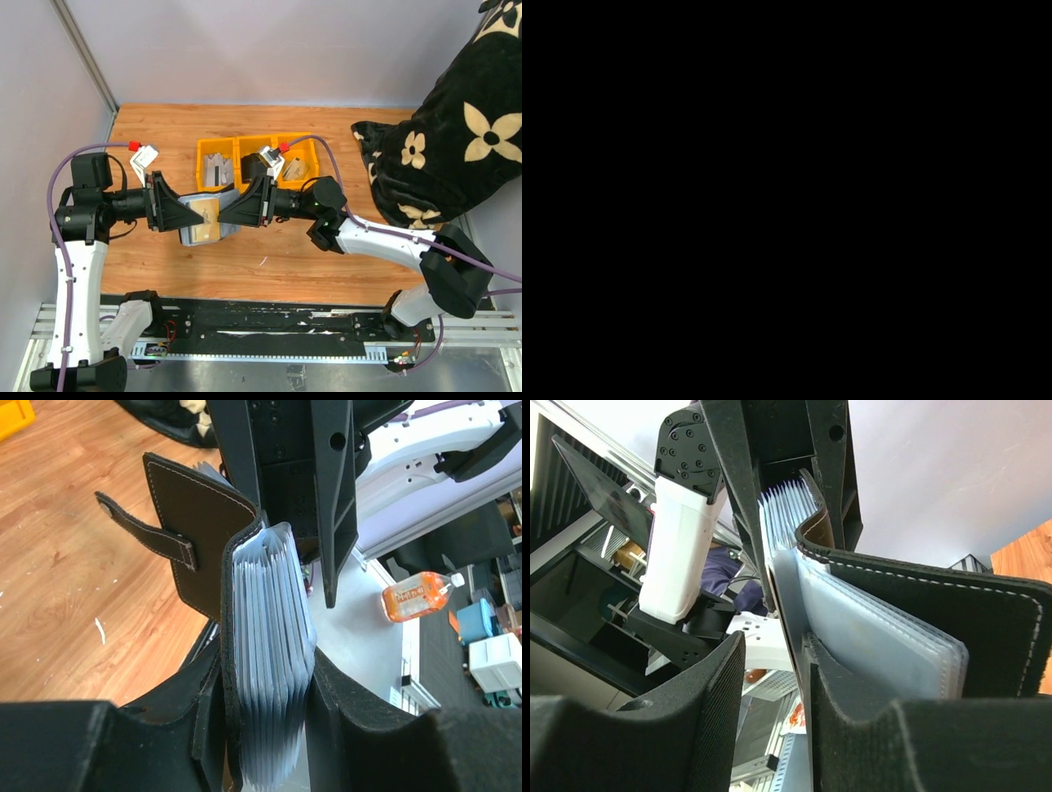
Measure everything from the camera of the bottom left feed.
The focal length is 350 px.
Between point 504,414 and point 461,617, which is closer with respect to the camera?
point 504,414

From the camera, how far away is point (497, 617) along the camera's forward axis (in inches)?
169.27

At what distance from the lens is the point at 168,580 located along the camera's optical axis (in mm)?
524

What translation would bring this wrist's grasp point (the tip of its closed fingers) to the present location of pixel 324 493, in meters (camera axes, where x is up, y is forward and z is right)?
(0.070, 0.020, 0.027)

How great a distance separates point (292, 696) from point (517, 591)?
220.07 inches

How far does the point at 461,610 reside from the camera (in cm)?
436.4

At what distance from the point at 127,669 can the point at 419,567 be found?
2409mm

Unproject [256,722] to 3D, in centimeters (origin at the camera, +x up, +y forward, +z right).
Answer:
(-3.7, 10.2, -0.2)

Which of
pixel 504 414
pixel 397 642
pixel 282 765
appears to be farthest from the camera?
pixel 397 642

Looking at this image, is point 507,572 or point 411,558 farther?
point 507,572

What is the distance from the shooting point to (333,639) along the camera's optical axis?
74.9 centimetres

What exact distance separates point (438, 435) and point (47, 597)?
0.463 metres

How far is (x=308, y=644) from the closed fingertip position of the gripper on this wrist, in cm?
4.3

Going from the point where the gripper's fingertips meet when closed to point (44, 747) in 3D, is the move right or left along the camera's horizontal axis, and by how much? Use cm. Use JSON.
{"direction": "left", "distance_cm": 2.4}

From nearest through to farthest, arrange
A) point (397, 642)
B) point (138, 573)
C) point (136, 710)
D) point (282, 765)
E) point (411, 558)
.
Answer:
point (136, 710) → point (282, 765) → point (138, 573) → point (397, 642) → point (411, 558)

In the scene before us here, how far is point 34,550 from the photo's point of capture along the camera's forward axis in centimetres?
41.4

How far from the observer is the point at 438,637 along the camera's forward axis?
3.658 metres

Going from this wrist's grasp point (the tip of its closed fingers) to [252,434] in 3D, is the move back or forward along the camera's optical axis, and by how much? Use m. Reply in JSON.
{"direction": "forward", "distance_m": 0.036}

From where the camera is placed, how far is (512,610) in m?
4.287

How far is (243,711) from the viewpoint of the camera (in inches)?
3.95

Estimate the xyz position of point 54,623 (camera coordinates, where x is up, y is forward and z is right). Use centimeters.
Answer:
(-3.1, 40.0, -23.2)

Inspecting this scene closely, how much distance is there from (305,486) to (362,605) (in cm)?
72.5

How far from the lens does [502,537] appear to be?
2.408m

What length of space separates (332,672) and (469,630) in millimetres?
4774

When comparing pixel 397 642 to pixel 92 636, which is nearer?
pixel 92 636

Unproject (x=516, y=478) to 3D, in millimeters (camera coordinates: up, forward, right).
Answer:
(253, 737, 550)

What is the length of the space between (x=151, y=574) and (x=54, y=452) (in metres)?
0.204
